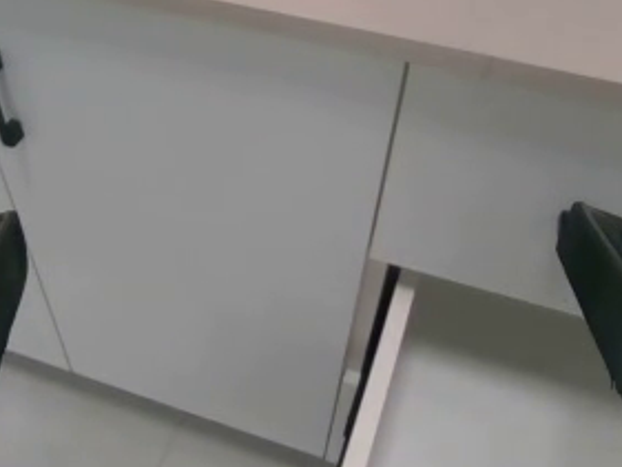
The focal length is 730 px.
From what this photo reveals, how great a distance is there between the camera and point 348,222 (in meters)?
0.650

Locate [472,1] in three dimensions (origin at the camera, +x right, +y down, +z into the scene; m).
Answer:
(0.110, -0.163, 0.538)

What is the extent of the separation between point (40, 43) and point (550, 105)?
1.310ft

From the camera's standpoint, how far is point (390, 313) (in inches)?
27.28

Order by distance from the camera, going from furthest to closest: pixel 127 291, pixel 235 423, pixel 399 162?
pixel 235 423 → pixel 127 291 → pixel 399 162

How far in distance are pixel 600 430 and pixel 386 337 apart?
28.1 cm

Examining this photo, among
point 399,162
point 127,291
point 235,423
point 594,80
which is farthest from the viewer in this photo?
point 235,423

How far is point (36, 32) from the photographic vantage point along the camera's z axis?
59.4 cm

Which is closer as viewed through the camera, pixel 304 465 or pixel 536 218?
pixel 536 218

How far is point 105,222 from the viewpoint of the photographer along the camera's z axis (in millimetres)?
751

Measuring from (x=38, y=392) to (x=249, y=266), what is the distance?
1.885 feet

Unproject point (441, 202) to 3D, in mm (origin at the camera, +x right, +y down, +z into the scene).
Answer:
(101, -25, 607)

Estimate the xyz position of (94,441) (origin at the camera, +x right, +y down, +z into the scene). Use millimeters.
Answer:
(-334, 315, 1083)

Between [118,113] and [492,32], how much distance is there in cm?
31.5

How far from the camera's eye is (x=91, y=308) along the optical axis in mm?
883

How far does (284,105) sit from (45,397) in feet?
2.495

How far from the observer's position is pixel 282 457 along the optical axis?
3.595ft

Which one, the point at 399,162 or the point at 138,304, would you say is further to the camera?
the point at 138,304

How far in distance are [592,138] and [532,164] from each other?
0.046 metres

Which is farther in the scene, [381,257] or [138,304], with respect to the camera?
[138,304]

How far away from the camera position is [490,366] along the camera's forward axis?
82.0 cm

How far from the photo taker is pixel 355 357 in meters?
0.800

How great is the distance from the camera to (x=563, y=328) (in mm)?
859
